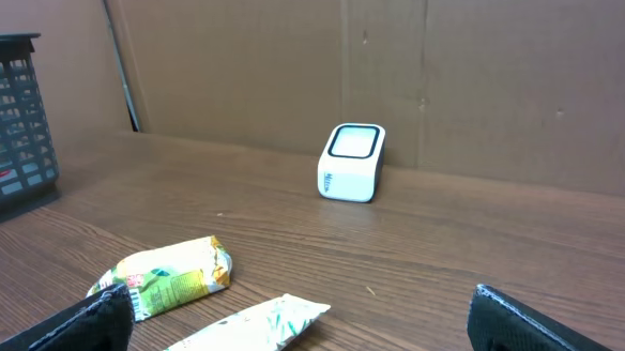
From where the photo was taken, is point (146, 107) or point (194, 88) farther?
point (146, 107)

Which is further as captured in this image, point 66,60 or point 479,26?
point 66,60

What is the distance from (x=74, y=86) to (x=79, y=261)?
715 millimetres

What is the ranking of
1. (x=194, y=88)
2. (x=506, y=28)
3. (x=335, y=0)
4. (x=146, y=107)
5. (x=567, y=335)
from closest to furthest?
(x=567, y=335) → (x=506, y=28) → (x=335, y=0) → (x=194, y=88) → (x=146, y=107)

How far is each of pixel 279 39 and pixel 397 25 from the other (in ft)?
0.771

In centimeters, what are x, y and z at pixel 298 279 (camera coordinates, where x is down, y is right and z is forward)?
(11.6, -1.6, 38.5)

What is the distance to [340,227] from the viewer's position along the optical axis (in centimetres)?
47.6

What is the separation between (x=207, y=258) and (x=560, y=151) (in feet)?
1.712

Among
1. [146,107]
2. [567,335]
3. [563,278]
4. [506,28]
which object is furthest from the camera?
[146,107]

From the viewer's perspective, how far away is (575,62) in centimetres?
47.9

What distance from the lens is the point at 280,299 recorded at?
1.087 feet

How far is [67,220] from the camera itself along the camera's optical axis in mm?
536

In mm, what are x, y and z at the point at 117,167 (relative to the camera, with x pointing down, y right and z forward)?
(-18, -432, 748)

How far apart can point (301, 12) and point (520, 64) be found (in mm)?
374

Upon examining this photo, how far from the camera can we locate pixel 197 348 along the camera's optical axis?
0.849 feet

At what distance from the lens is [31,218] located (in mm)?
551

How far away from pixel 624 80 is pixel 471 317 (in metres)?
0.538

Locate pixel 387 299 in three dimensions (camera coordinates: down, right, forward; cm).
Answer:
(12.4, 7.6, 35.1)

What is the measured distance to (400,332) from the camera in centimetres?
31.4

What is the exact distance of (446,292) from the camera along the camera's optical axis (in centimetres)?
35.5

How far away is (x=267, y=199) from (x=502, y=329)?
0.499 meters

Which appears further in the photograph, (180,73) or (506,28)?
(180,73)

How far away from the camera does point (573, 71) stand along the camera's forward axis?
19.01 inches
